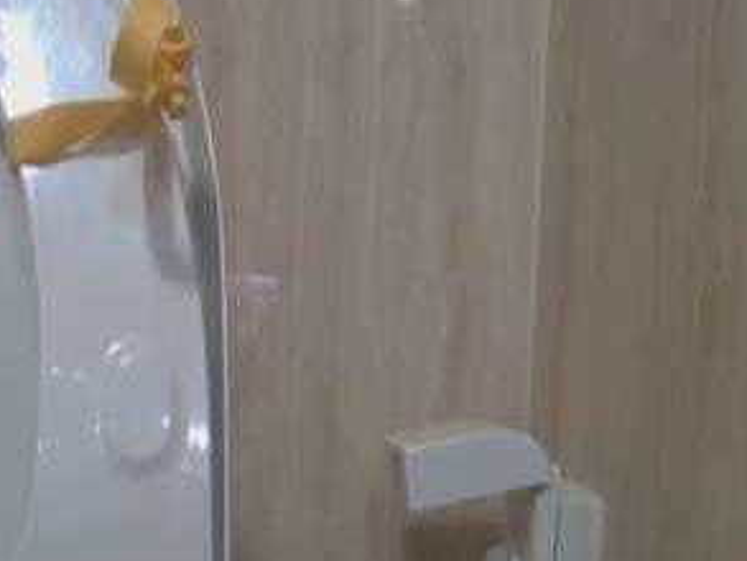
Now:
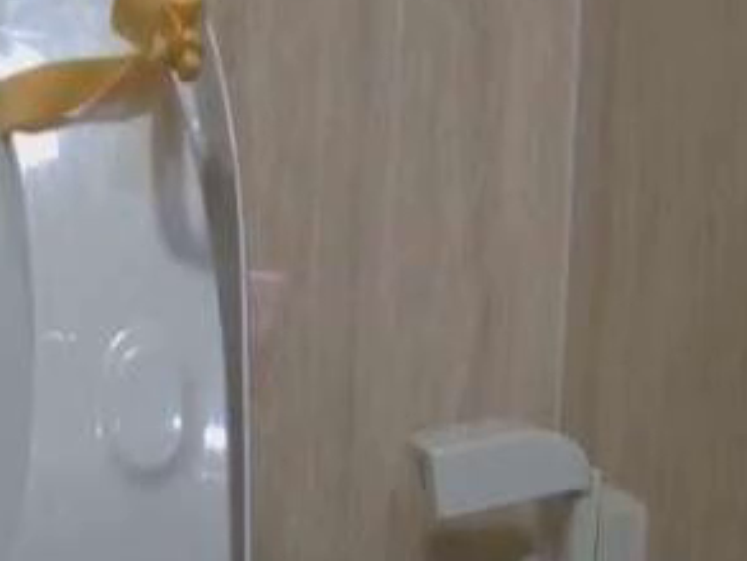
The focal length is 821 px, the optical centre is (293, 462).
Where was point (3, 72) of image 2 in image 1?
[12, 112]
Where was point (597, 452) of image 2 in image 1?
[558, 449]
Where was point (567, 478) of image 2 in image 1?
[530, 473]
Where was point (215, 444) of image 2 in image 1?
[200, 444]
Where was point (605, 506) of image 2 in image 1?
[565, 500]
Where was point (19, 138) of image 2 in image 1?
[26, 170]
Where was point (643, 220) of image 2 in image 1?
[601, 234]
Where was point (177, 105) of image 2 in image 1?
[166, 141]
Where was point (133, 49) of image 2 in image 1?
[128, 95]
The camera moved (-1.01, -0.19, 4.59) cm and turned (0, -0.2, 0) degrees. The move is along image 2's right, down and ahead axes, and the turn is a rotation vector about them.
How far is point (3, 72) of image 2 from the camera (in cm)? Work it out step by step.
Same point in image 1: (12, 112)
Lens distortion: small, but non-square pixels can throw off triangulation
Depth by eye ~ 34.7 cm
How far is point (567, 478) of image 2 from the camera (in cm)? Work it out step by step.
Same point in image 1: (530, 473)
Lens distortion: small
Corrected for the turn = (530, 473) rotated by (0, 0.2, 0) degrees = (533, 473)
Disparity in x = 533 - 567 = -34 px
Pixels from centre = 533 - 293 = 240 px
Depth = (focal length * move right - pixels from centre * move ahead) / disparity = (821 * (-1.01) - 240 * 4.59) / (-34) = (-829.21 - 1101.6) / (-34) = -1930.81 / (-34) = 56.8 cm
